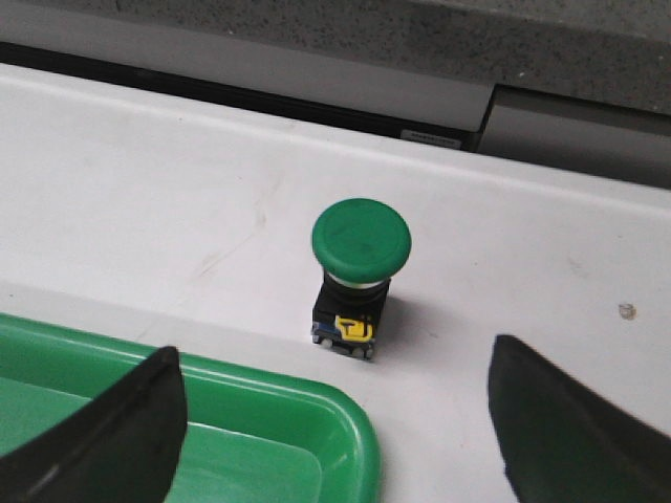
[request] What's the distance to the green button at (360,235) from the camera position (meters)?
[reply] 0.193 meters.
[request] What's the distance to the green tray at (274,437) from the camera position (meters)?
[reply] 0.219 meters.
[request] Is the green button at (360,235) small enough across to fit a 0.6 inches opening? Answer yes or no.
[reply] No.
